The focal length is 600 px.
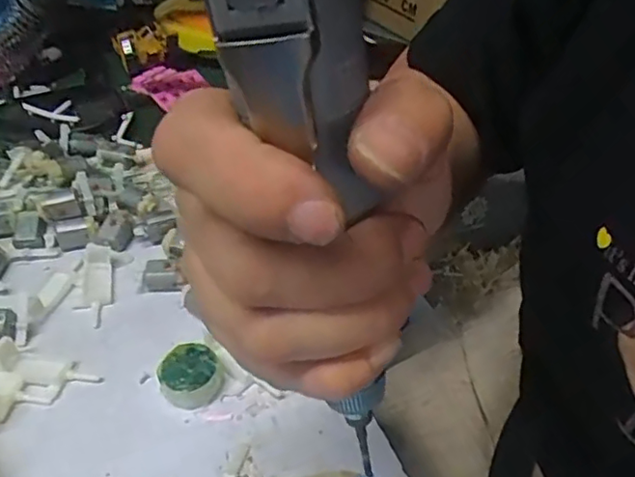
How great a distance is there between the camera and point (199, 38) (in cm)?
66.7

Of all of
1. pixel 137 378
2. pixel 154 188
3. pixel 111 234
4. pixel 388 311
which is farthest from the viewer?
pixel 154 188

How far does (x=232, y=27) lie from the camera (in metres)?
0.115

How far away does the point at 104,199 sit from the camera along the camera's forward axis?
44.1 centimetres

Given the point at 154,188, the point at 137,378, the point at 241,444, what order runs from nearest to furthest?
1. the point at 241,444
2. the point at 137,378
3. the point at 154,188

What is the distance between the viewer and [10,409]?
318 millimetres

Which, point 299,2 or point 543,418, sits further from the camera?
point 543,418

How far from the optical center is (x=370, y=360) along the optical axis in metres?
0.160

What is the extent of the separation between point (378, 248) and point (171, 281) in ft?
0.881

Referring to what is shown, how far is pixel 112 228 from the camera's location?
16.41 inches

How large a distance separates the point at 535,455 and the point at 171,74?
1.587 ft

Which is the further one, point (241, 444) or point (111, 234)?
point (111, 234)

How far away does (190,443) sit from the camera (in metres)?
0.308

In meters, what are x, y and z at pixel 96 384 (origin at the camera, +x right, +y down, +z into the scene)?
(-0.123, 0.081, 0.333)

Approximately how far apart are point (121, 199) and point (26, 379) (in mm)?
159

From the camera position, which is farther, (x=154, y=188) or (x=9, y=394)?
(x=154, y=188)

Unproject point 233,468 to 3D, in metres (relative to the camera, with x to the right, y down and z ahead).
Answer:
(-0.042, 0.113, 0.295)

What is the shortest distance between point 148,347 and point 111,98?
0.305 metres

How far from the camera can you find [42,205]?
41.1 centimetres

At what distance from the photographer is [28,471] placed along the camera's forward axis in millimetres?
293

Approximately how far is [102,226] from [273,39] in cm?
33.6

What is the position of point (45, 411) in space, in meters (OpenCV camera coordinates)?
(-0.145, 0.093, 0.321)

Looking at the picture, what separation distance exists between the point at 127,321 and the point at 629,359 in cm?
27.8
